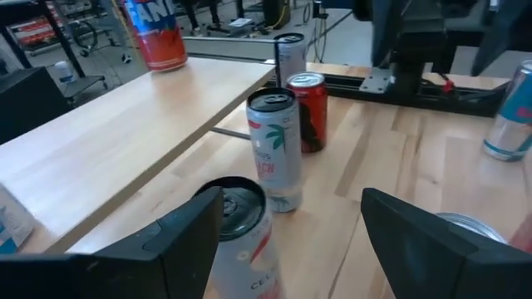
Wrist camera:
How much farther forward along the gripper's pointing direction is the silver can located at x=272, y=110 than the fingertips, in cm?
17.0 centimetres
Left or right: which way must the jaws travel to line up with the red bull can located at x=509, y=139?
Right
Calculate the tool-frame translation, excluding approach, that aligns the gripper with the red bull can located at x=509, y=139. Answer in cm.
Right by 32.6 centimetres; down by 5.6 centimetres
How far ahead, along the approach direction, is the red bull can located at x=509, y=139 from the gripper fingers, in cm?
26.2 centimetres
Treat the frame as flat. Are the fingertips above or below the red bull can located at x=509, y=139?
Below
